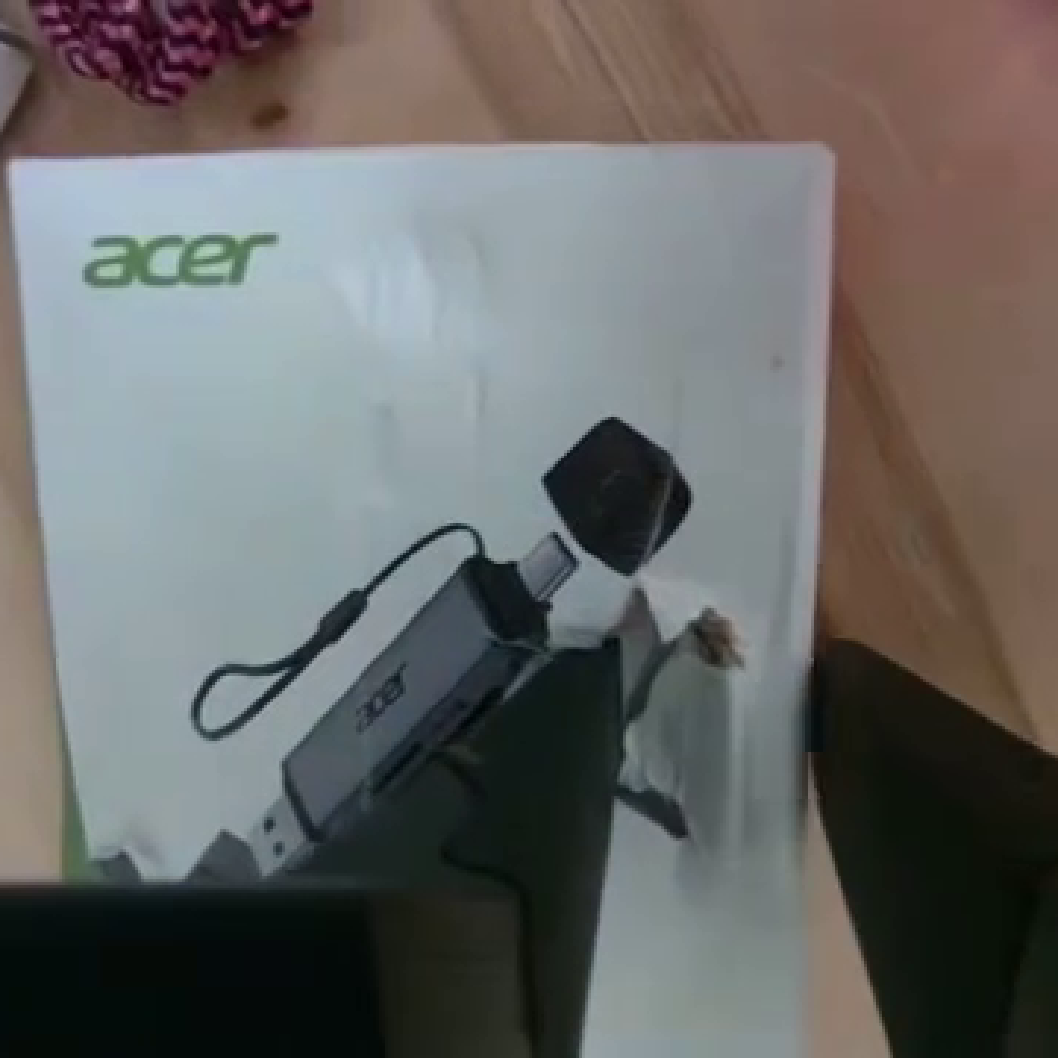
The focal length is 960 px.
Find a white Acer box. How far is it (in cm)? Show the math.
Position in the image: (430, 371)
Endpoints: (51, 601), (812, 601)
Size in pixels = 812 - 51 = 761 px
Physical size ≈ 9.0 cm
Distance = focal length * physical size / size in pixels = 960 * 9.0 / 761 = 11.4 cm
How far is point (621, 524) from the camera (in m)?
0.10
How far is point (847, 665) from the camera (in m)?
0.10
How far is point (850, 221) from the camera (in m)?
0.10
